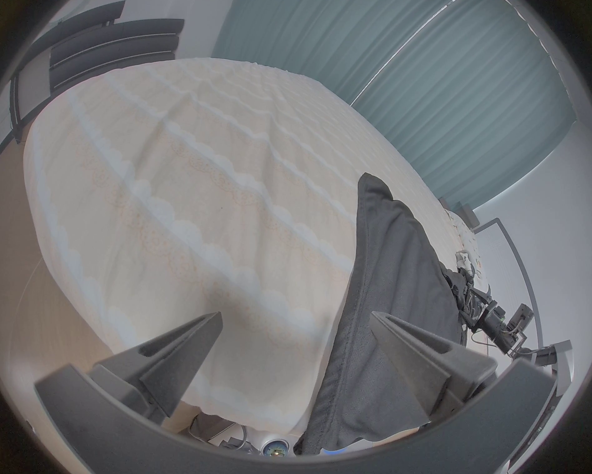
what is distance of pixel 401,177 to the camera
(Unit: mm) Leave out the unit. 537
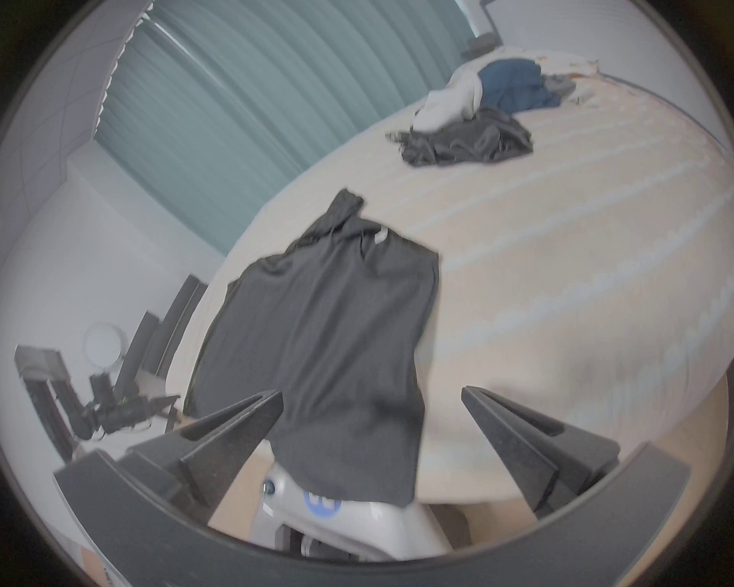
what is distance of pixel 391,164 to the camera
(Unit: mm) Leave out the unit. 410
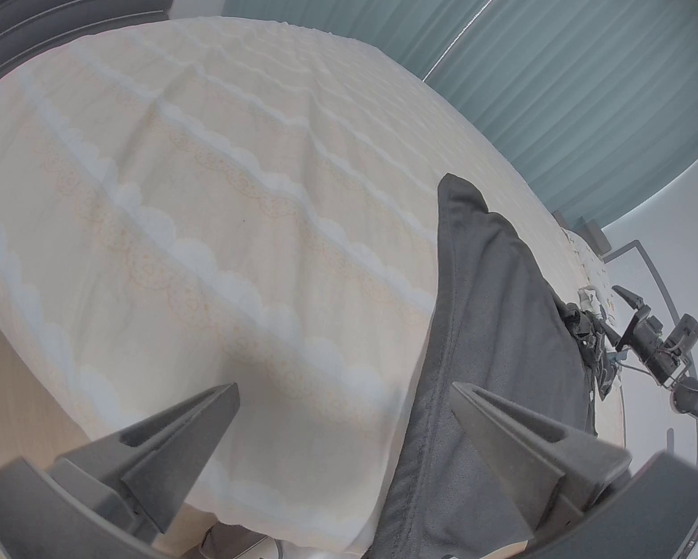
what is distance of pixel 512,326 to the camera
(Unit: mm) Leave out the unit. 215
